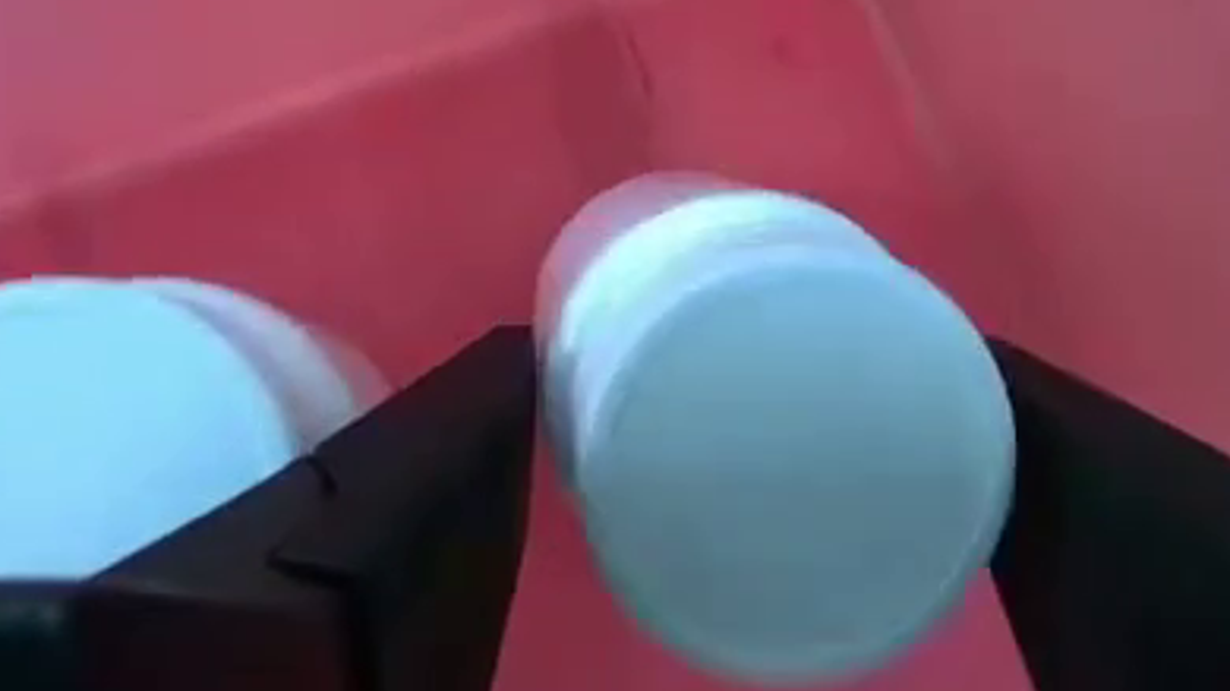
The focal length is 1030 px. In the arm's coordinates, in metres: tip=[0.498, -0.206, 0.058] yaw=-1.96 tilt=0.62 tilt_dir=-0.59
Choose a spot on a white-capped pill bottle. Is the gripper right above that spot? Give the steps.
White-capped pill bottle: at (764, 427)
Where the gripper would land: (765, 391)
Offset right in the image ≈ -0.007 m
Offset up in the image ≈ -0.006 m
Image right, in the arm's axes = (cos(yaw), sin(yaw)) = (cos(-1.96), sin(-1.96)) = (-0.379, -0.925)
Image up, in the arm's axes = (-sin(yaw), cos(yaw)) = (0.925, -0.379)
Move = offset right × image right + offset up × image up = -0.007 × (-0.379, -0.925) + (-0.006) × (0.925, -0.379) = (-0.003, 0.009) m
Target = tip + move = (0.498, -0.206) + (-0.003, 0.009) = (0.495, -0.197) m
Distance to move = √((-0.003)² + 0.009²) = 0.009 m
Lined up (within 0.02 m)? 0.009 < 0.02, so yes
